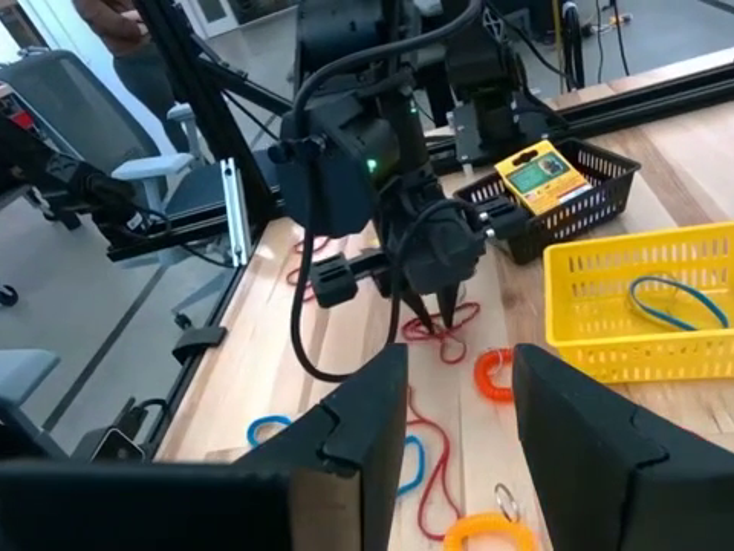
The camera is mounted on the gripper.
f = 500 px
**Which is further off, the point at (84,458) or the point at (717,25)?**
The point at (717,25).

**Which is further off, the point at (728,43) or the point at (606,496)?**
The point at (728,43).

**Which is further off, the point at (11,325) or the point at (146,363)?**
The point at (11,325).

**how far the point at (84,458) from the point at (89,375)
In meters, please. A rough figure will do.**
Roughly 2.1m.

